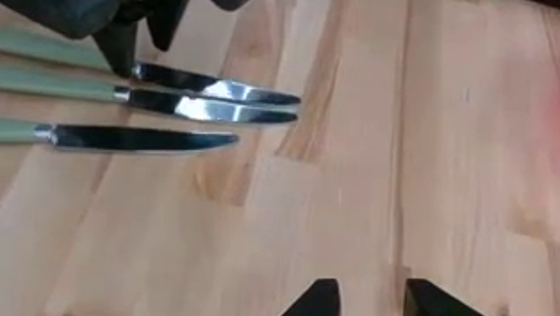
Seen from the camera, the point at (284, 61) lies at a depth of 18 inches.
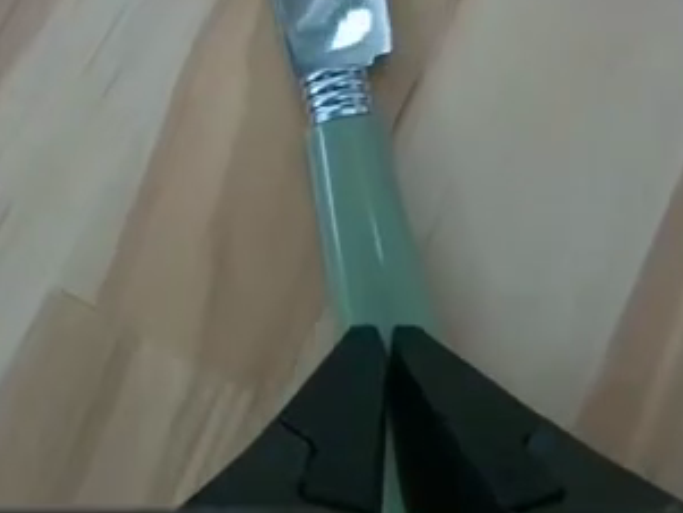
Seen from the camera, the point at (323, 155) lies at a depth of 4 inches.
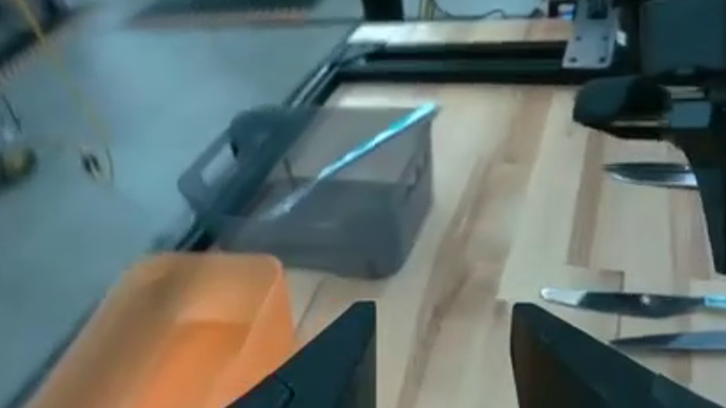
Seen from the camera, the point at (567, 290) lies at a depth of 16 inches.
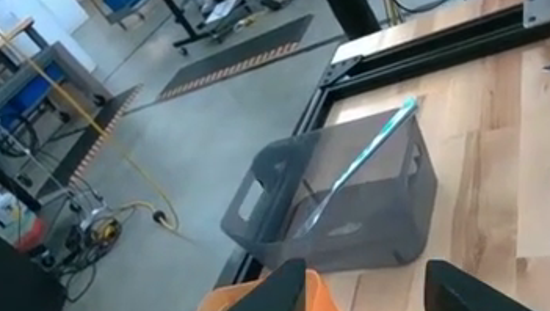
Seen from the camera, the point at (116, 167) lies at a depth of 159 inches.
